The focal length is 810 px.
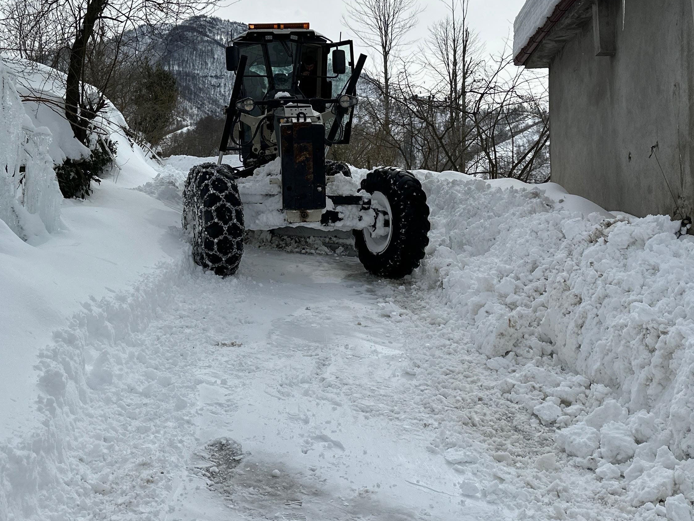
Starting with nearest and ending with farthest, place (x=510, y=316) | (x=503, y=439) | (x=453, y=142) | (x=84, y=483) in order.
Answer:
(x=84, y=483), (x=503, y=439), (x=510, y=316), (x=453, y=142)

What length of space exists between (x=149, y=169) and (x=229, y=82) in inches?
308

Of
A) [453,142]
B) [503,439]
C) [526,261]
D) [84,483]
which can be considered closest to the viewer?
[84,483]

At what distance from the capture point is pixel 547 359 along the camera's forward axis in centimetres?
502

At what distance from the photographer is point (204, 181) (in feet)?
22.8

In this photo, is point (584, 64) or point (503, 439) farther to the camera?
point (584, 64)

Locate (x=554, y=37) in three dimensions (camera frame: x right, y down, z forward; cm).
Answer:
(239, -257, 925)

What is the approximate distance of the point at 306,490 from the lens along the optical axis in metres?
3.32

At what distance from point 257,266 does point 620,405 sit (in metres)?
4.33

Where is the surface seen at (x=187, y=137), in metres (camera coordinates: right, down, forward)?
(-8.88, -6.82, 43.98)

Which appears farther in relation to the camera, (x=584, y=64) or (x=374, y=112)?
(x=374, y=112)

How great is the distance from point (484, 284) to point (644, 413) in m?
2.35

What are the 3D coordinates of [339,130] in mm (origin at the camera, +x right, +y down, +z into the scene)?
(-90, -1487, 9107)

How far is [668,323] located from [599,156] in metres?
4.50

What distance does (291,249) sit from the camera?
884 cm

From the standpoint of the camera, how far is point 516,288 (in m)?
5.87

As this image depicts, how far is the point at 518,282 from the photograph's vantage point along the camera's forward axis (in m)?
5.98

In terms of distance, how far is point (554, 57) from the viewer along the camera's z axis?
10.5 m

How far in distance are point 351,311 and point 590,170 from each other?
3925mm

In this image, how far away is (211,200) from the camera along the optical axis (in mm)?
6729

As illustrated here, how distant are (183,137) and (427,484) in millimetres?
42102

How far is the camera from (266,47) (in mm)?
8357

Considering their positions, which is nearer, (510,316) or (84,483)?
(84,483)
